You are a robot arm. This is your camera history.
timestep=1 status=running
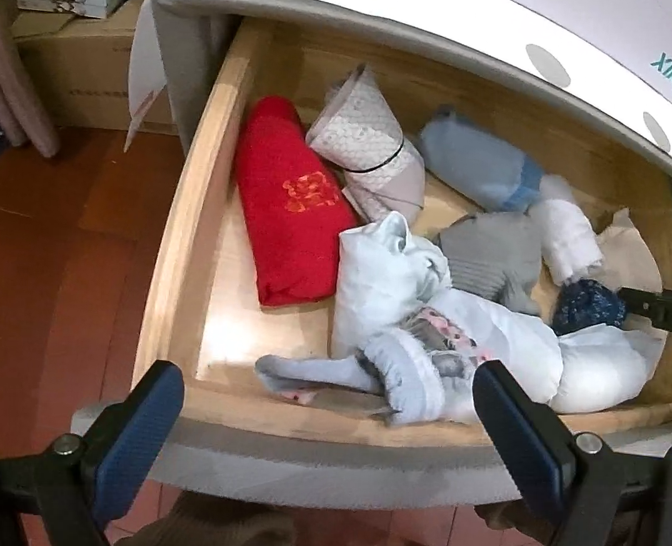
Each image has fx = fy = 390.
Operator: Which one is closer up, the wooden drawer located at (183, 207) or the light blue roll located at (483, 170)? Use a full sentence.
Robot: Between the wooden drawer located at (183, 207) and the light blue roll located at (483, 170), the one closer to the camera is the wooden drawer.
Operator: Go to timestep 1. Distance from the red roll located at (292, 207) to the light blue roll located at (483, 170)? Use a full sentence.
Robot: The red roll located at (292, 207) lies at a distance from the light blue roll located at (483, 170) of about 154 millimetres.
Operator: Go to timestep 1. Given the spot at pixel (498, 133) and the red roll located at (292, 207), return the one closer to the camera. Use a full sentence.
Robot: Between the spot at pixel (498, 133) and the red roll located at (292, 207), the one that comes first in depth is the red roll located at (292, 207).
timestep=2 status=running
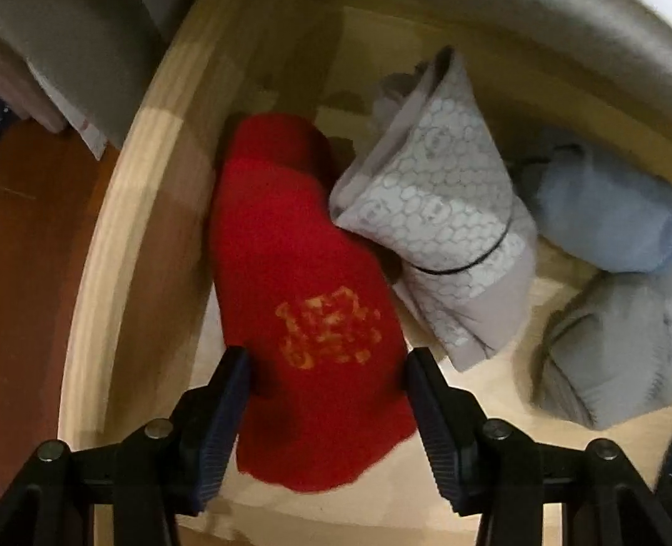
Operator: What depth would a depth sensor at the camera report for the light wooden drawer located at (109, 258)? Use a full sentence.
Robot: From the viewpoint of this photo, the light wooden drawer located at (109, 258) is 89 millimetres away.
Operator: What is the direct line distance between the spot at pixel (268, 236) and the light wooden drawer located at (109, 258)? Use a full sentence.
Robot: Measured in 3D, the distance from the spot at pixel (268, 236) to the light wooden drawer located at (109, 258) is 50 millimetres.
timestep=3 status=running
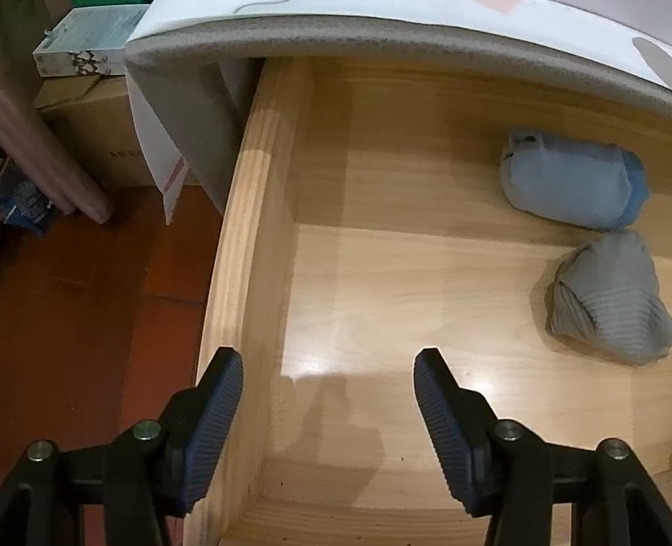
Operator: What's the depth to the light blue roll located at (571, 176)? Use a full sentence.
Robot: The scene depth at the light blue roll located at (571, 176) is 189 millimetres.
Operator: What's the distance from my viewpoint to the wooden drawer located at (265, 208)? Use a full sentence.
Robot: The wooden drawer located at (265, 208) sits 163 millimetres from the camera.
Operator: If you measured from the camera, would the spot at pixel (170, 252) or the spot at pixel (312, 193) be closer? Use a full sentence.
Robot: In the comparison between the spot at pixel (170, 252) and the spot at pixel (312, 193), the closer to the camera is the spot at pixel (312, 193).
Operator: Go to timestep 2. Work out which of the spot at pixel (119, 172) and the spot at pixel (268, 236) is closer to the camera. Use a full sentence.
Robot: In the comparison between the spot at pixel (119, 172) and the spot at pixel (268, 236), the closer to the camera is the spot at pixel (119, 172).
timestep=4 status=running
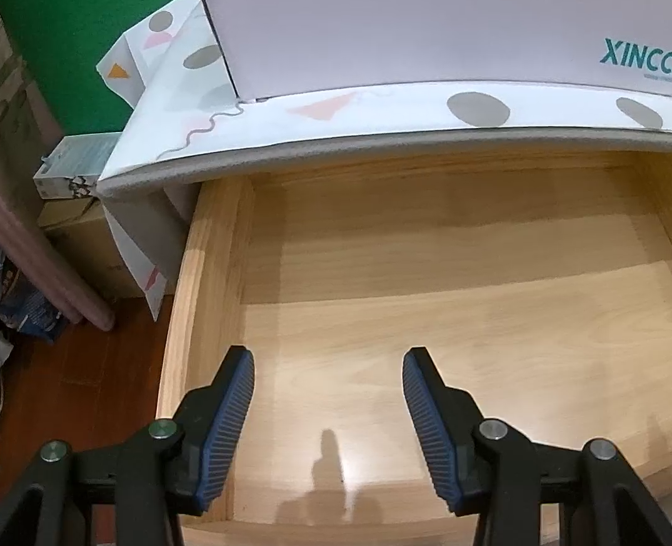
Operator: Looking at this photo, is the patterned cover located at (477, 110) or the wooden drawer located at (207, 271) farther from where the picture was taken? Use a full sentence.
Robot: Between the wooden drawer located at (207, 271) and the patterned cover located at (477, 110), the one that lies farther from the camera is the wooden drawer.
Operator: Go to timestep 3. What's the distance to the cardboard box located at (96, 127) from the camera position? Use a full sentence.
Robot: The distance from the camera to the cardboard box located at (96, 127) comes out to 445 millimetres.
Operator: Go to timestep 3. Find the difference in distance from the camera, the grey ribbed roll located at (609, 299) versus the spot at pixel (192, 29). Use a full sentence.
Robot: The grey ribbed roll located at (609, 299) is more remote from the camera than the spot at pixel (192, 29) by 68 millimetres.
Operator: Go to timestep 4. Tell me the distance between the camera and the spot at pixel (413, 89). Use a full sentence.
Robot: From the lens, the spot at pixel (413, 89) is about 182 millimetres away.
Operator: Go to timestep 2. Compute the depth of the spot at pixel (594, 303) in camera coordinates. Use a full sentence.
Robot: The spot at pixel (594, 303) appears at a camera distance of 152 millimetres.
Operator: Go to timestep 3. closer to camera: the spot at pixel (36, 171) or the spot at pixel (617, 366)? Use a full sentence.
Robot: Comparing how far the spot at pixel (36, 171) and the spot at pixel (617, 366) are from the camera, the nearer is the spot at pixel (617, 366).
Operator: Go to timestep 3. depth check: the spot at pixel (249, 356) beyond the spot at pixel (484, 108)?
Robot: no
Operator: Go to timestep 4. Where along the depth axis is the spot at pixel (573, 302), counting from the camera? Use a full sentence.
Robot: The camera sees the spot at pixel (573, 302) at a depth of 258 millimetres.
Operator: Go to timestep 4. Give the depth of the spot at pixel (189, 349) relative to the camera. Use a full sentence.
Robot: The scene depth at the spot at pixel (189, 349) is 198 millimetres.
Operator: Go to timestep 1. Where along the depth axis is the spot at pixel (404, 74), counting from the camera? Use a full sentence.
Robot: The range from the camera to the spot at pixel (404, 74) is 325 millimetres.
